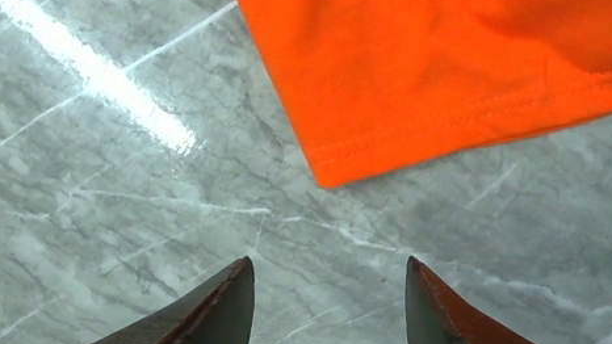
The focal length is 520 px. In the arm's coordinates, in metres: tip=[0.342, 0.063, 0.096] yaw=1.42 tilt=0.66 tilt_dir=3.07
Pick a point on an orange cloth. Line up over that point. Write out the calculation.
Orange cloth: at (427, 26)
Where the gripper would land: (346, 208)
Gap right in the image ~ 0.033 m
Gap up in the image ~ 0.077 m
Image right, in the arm's axes = (cos(yaw), sin(yaw)) = (cos(1.42), sin(1.42)) = (0.150, 0.989)
Image up, in the arm's axes = (-sin(yaw), cos(yaw)) = (-0.989, 0.150)
Move = gap right * image right + gap up * image up = 0.033 * (0.150, 0.989) + 0.077 * (-0.989, 0.150) = (-0.071, 0.044) m
New position = tip + move = (0.342, 0.063) + (-0.071, 0.044) = (0.271, 0.107) m
Length of the move = sqrt((-0.071)**2 + 0.044**2) = 0.084 m
Lined up already (within 0.02 m)? 0.084 >= 0.02, so no
